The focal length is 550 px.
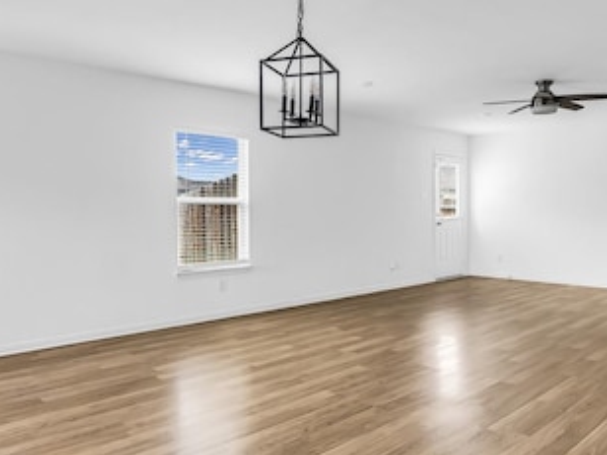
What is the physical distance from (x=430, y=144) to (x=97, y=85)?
5392mm

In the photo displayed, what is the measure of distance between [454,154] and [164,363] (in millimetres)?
6492

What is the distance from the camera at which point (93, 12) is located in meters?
3.58

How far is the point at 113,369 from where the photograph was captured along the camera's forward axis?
4.10 meters

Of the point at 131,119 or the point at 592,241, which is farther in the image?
the point at 592,241

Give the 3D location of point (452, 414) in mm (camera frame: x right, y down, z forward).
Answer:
(852, 1067, 3134)

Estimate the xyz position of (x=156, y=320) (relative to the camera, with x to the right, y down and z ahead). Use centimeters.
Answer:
(-144, 91, 542)

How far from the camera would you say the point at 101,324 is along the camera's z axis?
505 cm

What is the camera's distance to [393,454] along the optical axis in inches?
104

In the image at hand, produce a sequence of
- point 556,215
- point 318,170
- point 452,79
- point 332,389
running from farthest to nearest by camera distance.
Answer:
point 556,215, point 318,170, point 452,79, point 332,389

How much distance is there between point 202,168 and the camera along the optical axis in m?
5.78

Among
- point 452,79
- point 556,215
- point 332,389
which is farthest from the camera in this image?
point 556,215

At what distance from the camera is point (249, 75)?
204 inches

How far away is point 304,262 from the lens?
22.3 ft

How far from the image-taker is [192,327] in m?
5.49

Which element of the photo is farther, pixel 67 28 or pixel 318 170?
pixel 318 170

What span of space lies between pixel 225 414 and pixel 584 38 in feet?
12.2

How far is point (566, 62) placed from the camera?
15.6 ft

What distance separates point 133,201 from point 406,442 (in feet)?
11.5

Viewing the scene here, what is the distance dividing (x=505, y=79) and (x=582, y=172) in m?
3.55

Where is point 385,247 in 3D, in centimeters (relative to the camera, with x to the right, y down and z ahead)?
(120, 28, 793)

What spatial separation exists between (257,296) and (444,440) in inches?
146

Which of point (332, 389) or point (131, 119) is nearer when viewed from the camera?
point (332, 389)
